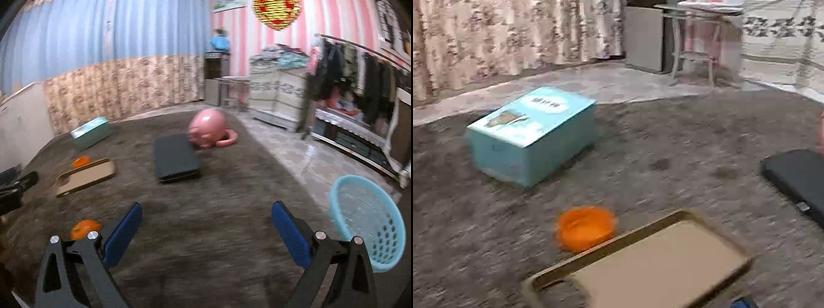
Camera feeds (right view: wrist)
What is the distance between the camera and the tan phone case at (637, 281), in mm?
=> 234 mm
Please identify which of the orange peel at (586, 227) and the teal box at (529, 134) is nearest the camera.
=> The orange peel
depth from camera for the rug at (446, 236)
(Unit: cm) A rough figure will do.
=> 28 cm
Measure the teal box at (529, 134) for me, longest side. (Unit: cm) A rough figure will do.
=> 13 cm
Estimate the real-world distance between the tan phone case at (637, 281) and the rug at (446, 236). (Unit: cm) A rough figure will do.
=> 14 cm
